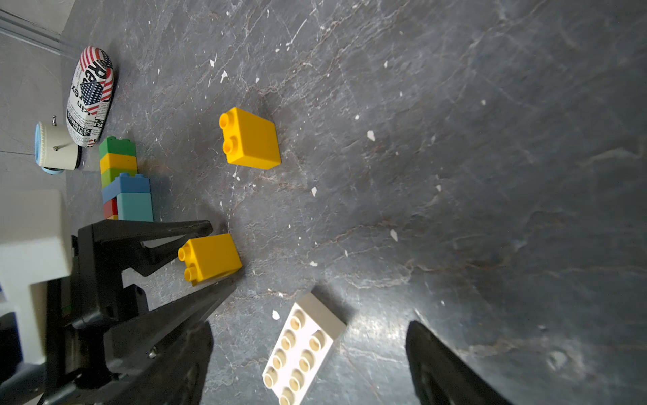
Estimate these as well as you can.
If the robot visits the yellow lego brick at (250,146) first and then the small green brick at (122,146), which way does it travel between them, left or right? left
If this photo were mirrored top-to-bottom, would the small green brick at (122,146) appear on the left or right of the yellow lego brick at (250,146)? left
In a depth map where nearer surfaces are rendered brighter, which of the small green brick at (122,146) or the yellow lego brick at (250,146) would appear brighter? the yellow lego brick
